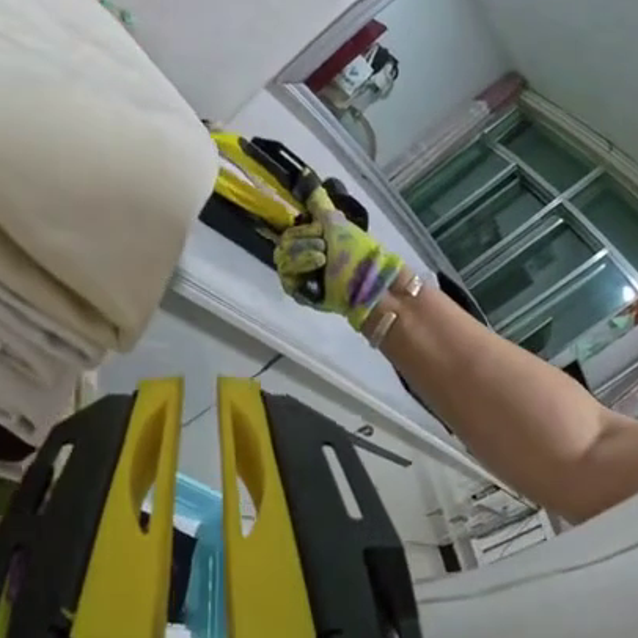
Measured from the camera, the surface at (575, 135) is 3.38 m away.
Between the surface at (483, 153) and the surface at (574, 124), the one lying at greater depth is the surface at (483, 153).
Of the two, the surface at (436, 151) and the surface at (568, 120), the farther is the surface at (436, 151).
The surface at (407, 106) sits 4.02 m from the camera.
Relative to the camera, the surface at (480, 139) sits at a depth of 4.22 m.
Straight-line distance, the surface at (575, 135) to the surface at (483, 153): 1.04 m.
distance from the surface at (436, 151) to the surface at (574, 124) is roughly 1.33 m
